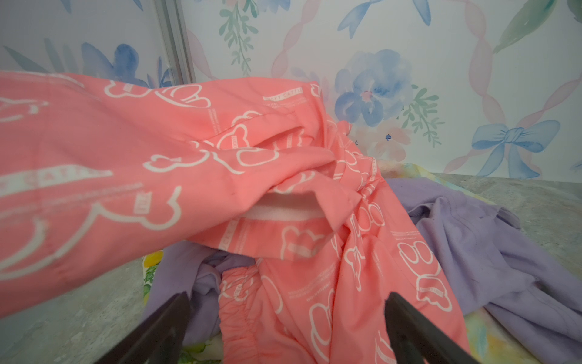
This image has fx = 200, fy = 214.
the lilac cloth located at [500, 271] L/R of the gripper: Right
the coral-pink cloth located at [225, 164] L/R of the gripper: Left
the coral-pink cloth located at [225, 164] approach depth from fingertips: 0.034 metres
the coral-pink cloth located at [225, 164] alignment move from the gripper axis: 0.029 metres to the left, then 0.052 metres up
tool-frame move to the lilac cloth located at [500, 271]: 0.219 metres to the right, then 0.076 metres down, then 0.085 metres forward
